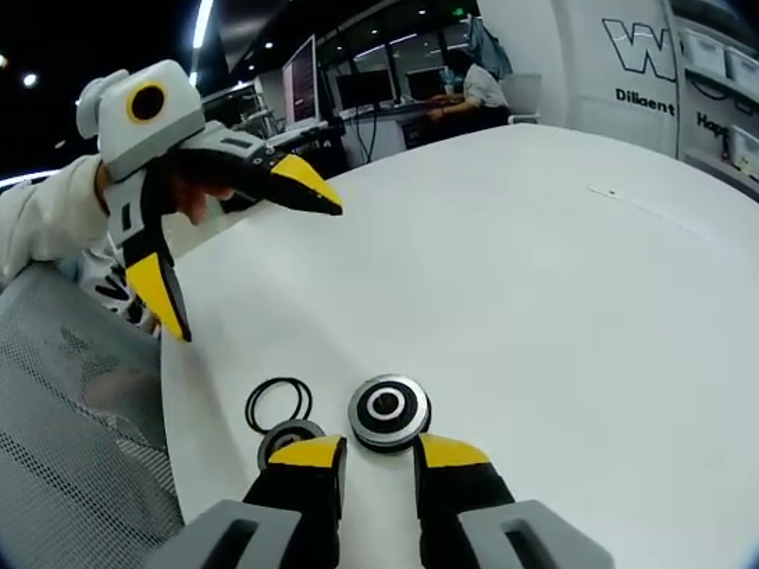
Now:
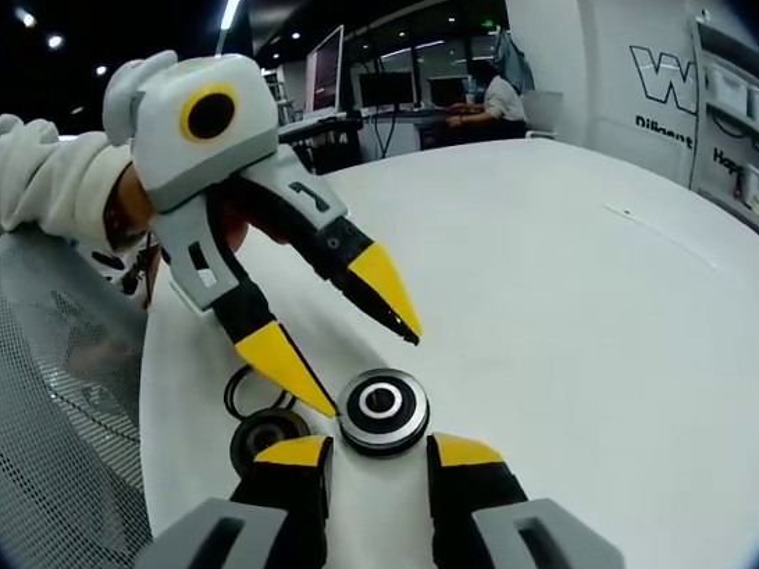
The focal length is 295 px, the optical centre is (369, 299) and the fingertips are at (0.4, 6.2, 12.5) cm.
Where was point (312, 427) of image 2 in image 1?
[326, 431]
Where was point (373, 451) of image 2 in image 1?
[383, 448]
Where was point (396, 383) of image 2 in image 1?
[399, 386]
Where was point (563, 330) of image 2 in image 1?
[552, 319]
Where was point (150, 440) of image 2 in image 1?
[180, 454]
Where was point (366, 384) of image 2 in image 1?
[372, 390]
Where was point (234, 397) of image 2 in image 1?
[254, 413]
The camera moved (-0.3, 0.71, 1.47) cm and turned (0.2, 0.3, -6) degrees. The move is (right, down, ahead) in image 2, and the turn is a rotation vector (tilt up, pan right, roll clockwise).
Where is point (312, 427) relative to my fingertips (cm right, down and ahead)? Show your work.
Match in image 1: (326, 431)
Lens distortion: small
Corrected for the turn = (326, 431) rotated by (-0.2, -0.3, 6) degrees = (311, 427)
Disparity in x = 311 - 312 = -1 px, too small to triangulate
Depth ~ 13.9 cm
Right of the camera ~ -2.9 cm
Down from the camera ~ 6.6 cm
Offset = (right, down, depth) - fingertips = (-2.9, 6.6, 13.9) - (0.4, 6.2, 12.5) = (-3.3, 0.4, 1.4) cm
Would closing now pinch that exact spot? maybe
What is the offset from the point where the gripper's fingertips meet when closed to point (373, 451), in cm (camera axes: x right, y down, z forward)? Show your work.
Match in image 1: (383, 448)
Lens distortion: small
Corrected for the turn = (383, 448) rotated by (-0.2, -0.3, 6) degrees = (366, 450)
Disparity in x = 366 - 373 = -7 px, too small to triangulate
Depth ~ 11.8 cm
Right of the camera ~ 0.2 cm
Down from the camera ~ 6.7 cm
Offset = (right, down, depth) - fingertips = (0.2, 6.7, 11.8) - (0.4, 6.2, 12.5) = (-0.2, 0.5, -0.7) cm
Would closing now pinch that exact spot? yes
